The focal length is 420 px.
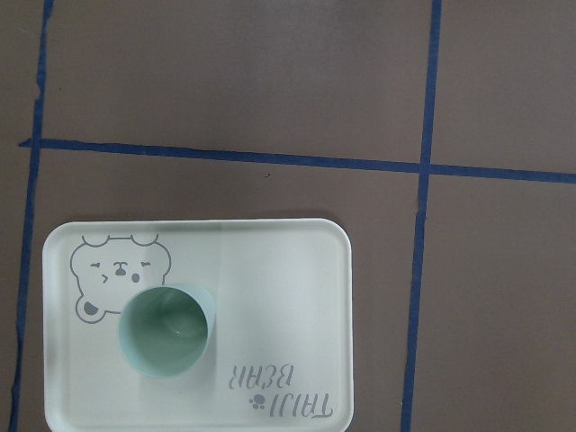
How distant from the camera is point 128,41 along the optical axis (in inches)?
16.81

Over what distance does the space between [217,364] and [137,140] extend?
0.792 feet

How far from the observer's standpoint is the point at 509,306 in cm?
42.1

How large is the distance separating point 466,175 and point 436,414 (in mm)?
244

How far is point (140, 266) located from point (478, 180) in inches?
13.93

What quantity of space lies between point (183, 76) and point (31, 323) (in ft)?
0.972

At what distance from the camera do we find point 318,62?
42.5 cm

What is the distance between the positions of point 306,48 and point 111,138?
0.722 ft

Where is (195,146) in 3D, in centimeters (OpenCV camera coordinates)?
(-9.5, -7.0, 42.5)

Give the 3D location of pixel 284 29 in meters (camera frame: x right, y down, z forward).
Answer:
(-0.004, -0.190, 0.426)

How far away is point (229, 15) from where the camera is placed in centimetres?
42.6

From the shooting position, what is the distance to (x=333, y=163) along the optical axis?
0.423 meters

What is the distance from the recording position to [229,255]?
16.62 inches

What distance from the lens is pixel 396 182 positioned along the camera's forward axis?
1.387ft

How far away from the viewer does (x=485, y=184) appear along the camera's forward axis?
422 mm

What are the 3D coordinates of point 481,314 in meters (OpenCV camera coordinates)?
(0.195, 0.101, 0.421)

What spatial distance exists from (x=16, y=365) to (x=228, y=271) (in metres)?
0.238

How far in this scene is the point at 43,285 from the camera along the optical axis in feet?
1.347
